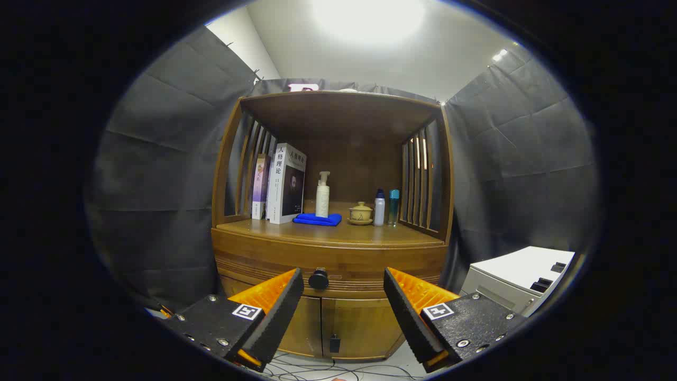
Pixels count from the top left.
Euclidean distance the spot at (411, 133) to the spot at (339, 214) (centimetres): 44.0
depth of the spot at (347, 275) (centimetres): 31.2
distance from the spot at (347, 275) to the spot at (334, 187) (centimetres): 43.7
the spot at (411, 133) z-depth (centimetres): 53.5
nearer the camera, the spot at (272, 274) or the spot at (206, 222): spot at (272, 274)
